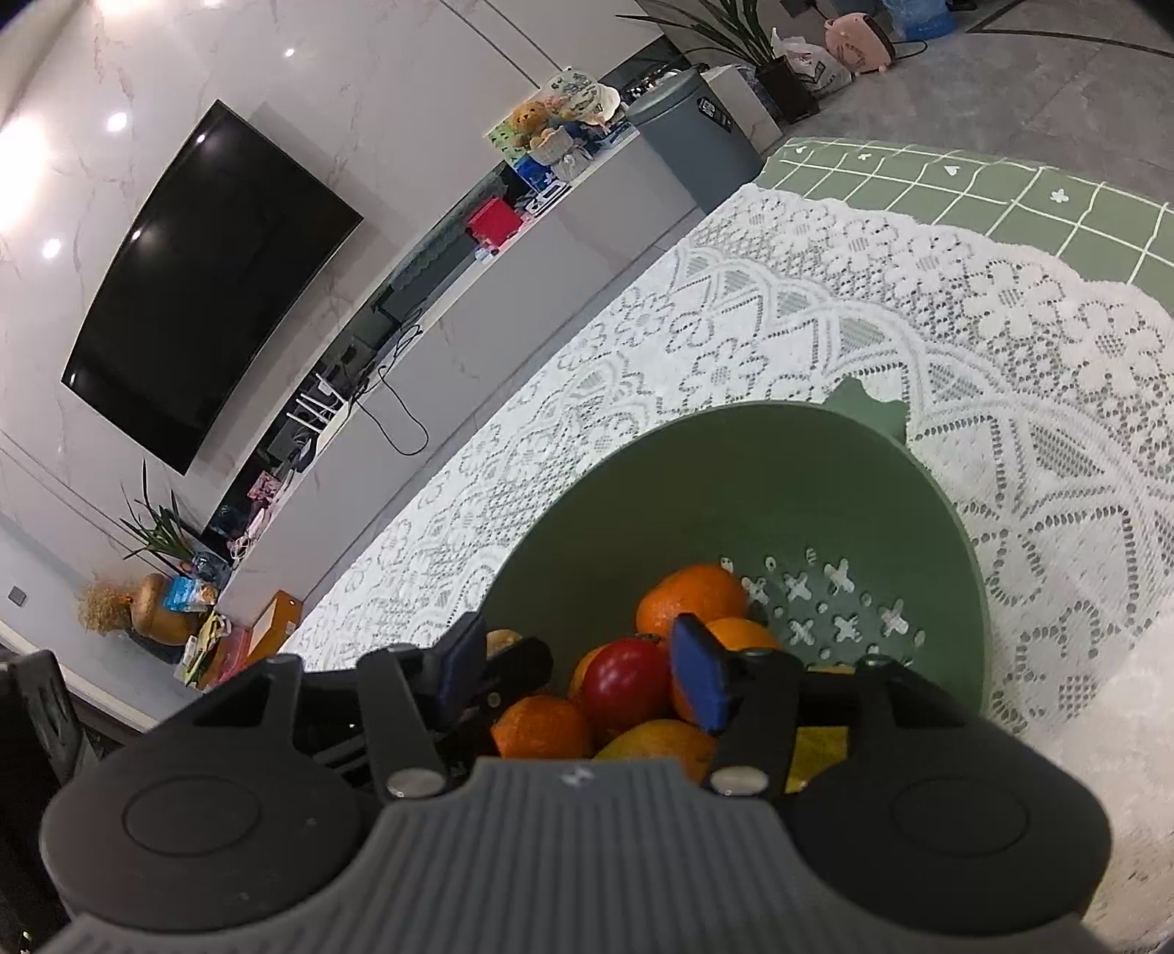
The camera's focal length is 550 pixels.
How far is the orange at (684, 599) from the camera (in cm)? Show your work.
Actual size: about 4.5 cm
Edges: (635, 616), (739, 582)
Size in the image = sqrt((739 - 635)^2 + (616 - 582)^2) = 109 px
Distance = focal length * actual size / size in the image = 550 * 4.5 / 109 = 22.7 cm
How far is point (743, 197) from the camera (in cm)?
45.9
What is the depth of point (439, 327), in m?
1.588
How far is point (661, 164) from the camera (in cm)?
144.5
